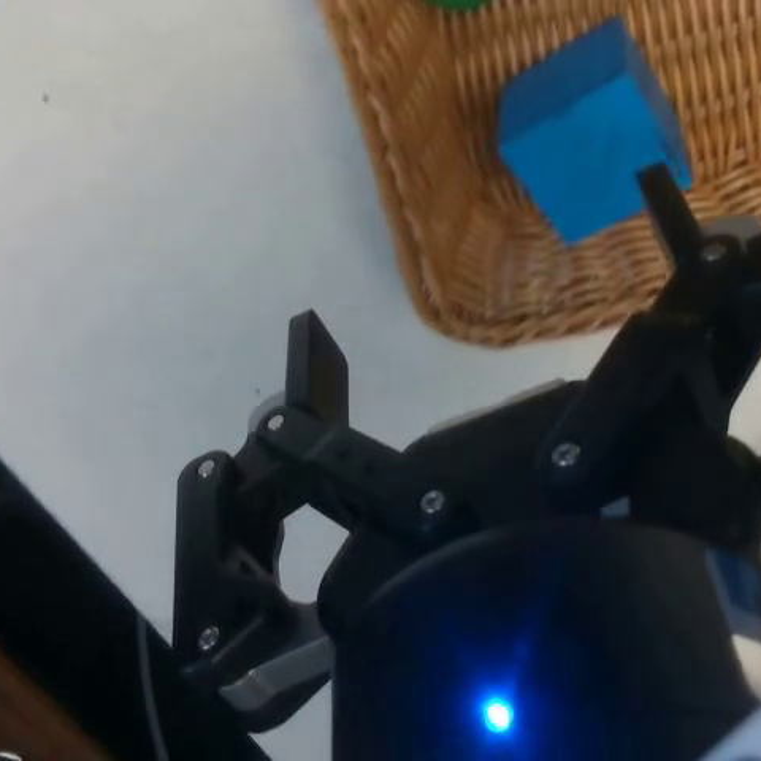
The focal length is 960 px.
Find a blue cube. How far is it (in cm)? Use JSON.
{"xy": [592, 129], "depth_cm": 32.6}
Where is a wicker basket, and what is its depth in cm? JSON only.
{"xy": [409, 176], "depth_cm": 35.4}
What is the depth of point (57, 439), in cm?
57.7
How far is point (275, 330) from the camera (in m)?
0.496
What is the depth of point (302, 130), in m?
0.416
